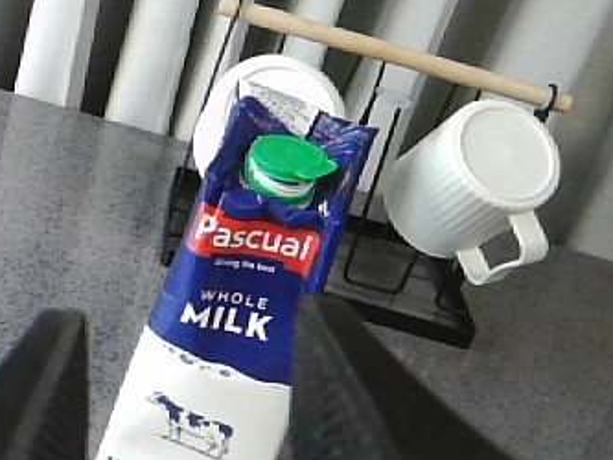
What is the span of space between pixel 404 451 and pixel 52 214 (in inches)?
22.60

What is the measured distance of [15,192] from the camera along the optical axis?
2.077 feet

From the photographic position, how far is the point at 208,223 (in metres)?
0.344

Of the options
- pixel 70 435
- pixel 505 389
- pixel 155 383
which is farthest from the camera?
pixel 505 389

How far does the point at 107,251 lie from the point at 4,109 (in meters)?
0.204

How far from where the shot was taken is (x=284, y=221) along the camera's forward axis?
354 mm

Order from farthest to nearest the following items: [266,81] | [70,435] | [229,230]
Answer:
1. [266,81]
2. [229,230]
3. [70,435]

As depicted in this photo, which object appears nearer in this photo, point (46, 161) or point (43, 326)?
point (43, 326)

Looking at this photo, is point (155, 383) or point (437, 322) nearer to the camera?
point (155, 383)

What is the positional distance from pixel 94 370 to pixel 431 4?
41.6 cm

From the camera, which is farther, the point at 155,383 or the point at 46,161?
the point at 46,161

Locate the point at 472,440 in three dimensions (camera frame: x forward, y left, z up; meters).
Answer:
(0.086, -0.015, -0.019)

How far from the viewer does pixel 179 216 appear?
0.676 meters

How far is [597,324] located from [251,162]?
0.482 meters

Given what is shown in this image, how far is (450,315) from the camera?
68.5 cm

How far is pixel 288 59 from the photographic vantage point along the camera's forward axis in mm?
551

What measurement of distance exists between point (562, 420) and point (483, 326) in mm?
95

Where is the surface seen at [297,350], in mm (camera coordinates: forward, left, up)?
(119, 1, -15)

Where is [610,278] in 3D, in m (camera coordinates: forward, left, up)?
(0.838, -0.264, -0.040)

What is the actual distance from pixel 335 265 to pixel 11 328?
0.883 ft

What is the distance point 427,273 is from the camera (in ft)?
2.388

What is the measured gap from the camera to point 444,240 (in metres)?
0.629

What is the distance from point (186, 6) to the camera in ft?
2.426
